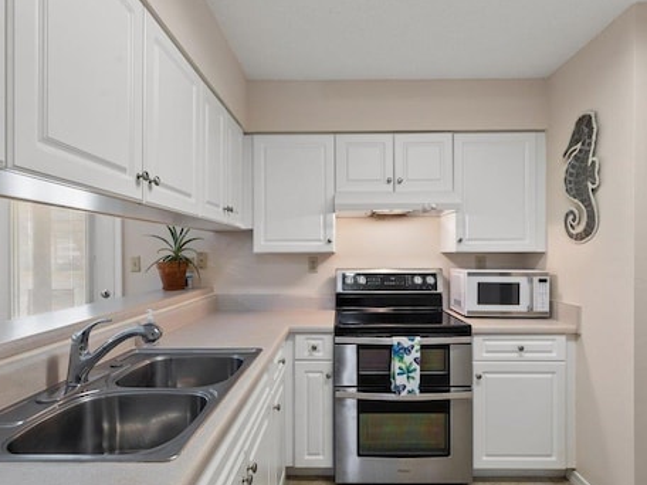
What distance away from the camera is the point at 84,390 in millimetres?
1324

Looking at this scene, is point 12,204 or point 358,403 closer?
point 358,403

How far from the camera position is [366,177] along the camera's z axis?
2932mm

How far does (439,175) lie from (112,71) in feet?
7.01

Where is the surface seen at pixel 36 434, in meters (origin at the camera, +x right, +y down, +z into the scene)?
(-0.70, 0.47, 1.10)

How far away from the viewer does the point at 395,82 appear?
2.94 meters

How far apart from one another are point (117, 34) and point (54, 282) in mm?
2314

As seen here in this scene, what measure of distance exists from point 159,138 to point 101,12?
45 cm

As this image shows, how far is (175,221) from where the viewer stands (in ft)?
7.43

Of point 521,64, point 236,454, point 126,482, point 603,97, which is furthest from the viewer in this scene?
point 521,64

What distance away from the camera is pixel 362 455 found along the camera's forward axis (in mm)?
2471

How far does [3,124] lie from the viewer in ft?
2.80

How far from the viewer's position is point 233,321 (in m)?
2.62

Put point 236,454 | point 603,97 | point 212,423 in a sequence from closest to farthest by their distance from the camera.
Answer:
point 212,423, point 236,454, point 603,97

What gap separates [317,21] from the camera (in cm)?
224

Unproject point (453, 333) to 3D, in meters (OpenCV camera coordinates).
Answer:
(0.75, 0.53, 2.49)

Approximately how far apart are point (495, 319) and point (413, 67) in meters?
1.66

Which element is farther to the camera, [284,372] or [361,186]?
[361,186]

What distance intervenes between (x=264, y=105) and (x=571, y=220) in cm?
205

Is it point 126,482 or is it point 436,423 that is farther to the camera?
point 436,423

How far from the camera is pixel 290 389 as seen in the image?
2537 mm

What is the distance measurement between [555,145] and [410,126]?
0.92 m

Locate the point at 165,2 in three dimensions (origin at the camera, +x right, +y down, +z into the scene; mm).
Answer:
(-554, -847, 1597)
